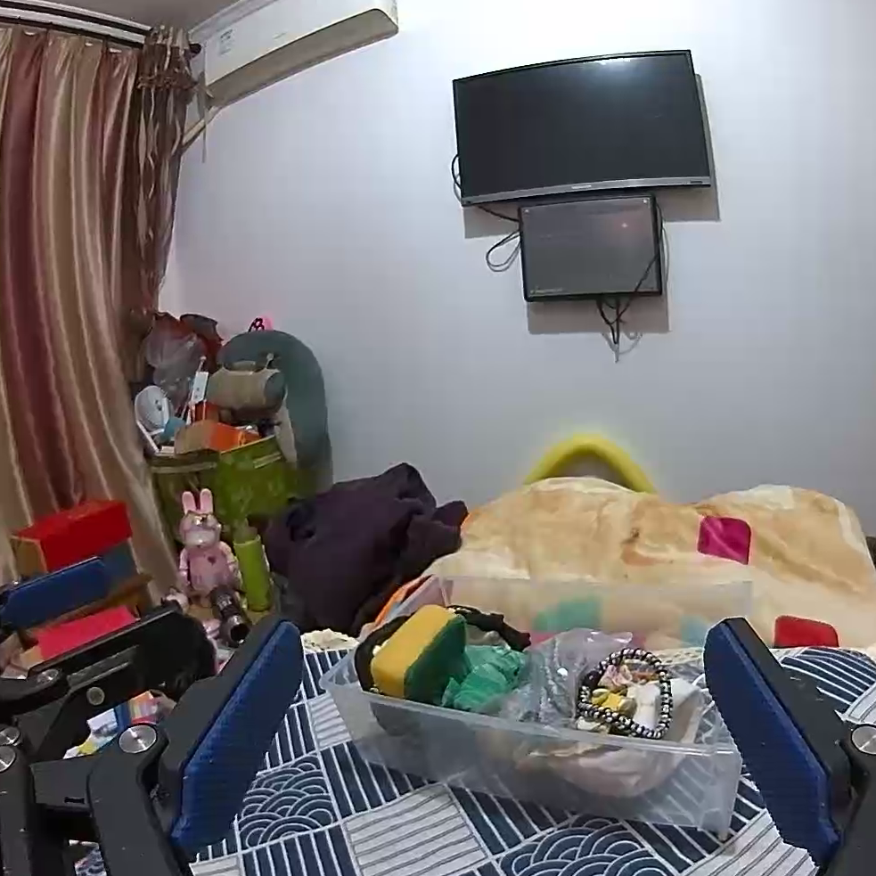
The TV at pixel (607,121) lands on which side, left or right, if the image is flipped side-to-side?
Left.
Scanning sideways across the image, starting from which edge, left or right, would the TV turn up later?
Left.
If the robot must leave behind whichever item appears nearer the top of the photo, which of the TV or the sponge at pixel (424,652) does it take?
The sponge.
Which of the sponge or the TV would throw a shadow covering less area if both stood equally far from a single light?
The sponge.
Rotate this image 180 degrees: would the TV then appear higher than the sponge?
No.
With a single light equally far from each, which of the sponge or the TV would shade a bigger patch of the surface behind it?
The TV.
